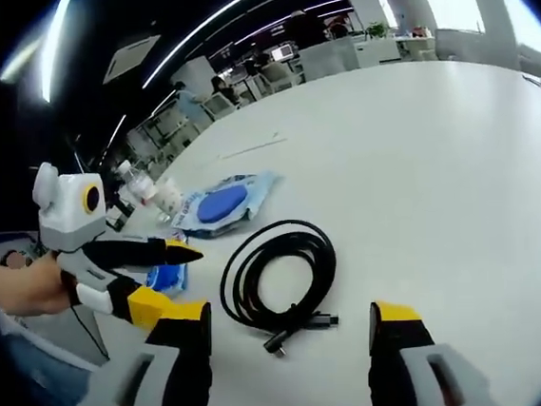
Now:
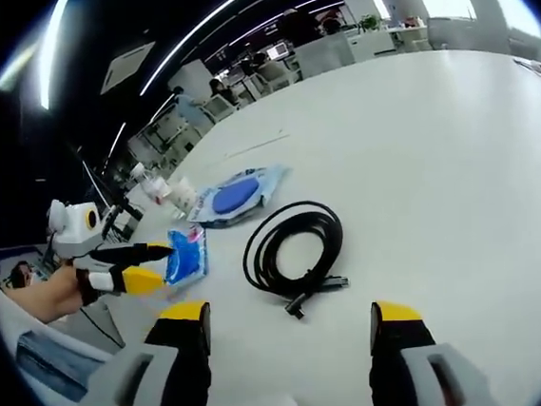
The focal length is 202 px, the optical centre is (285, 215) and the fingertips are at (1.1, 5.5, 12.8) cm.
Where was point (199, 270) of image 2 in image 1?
[177, 284]
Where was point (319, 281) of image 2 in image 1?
[305, 318]
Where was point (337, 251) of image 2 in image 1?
[327, 285]
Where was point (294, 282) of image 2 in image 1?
[277, 316]
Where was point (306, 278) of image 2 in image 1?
[290, 313]
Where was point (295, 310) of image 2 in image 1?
[275, 348]
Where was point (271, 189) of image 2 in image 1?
[259, 200]
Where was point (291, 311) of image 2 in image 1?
[270, 349]
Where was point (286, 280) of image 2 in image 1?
[269, 311]
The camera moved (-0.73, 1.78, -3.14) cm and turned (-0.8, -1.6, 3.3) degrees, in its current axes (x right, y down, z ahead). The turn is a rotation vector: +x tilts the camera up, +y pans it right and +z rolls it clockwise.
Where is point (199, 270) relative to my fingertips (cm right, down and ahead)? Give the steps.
In image 1: (177, 284)
Lens distortion: too large to triangulate
Depth ~ 28.0 cm
Right of the camera ~ -13.2 cm
Down from the camera ~ 8.5 cm
Offset = (right, down, depth) - fingertips = (-13.2, 8.5, 28.0) - (1.1, 5.5, 12.8) = (-14.3, 3.0, 15.2) cm
Between the fingers? no
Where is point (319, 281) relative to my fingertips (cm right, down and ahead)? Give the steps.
In image 1: (305, 318)
Lens distortion: too large to triangulate
Depth ~ 17.2 cm
Right of the camera ~ 3.1 cm
Down from the camera ~ 6.0 cm
Offset = (right, down, depth) - fingertips = (3.1, 6.0, 17.2) - (1.1, 5.5, 12.8) = (2.0, 0.5, 4.4) cm
Between the fingers? no
